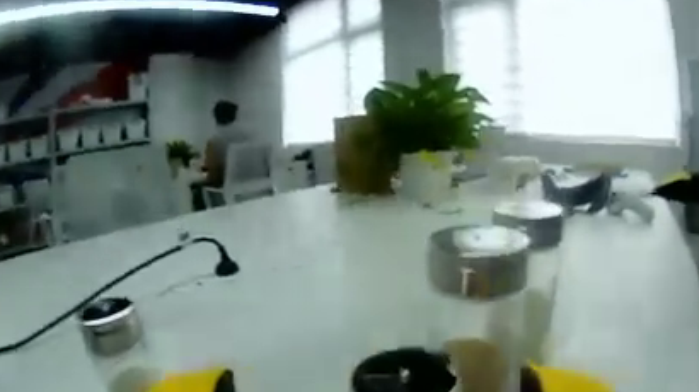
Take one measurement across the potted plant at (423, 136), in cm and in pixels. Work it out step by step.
True span: about 31.1 cm
Edge pixels: (382, 153), (482, 113)
Span in pixels = sqrt((482 - 382)^2 + (153 - 113)^2) = 108 px
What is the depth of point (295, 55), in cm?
404.2
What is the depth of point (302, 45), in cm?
392.3
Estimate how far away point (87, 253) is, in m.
0.594
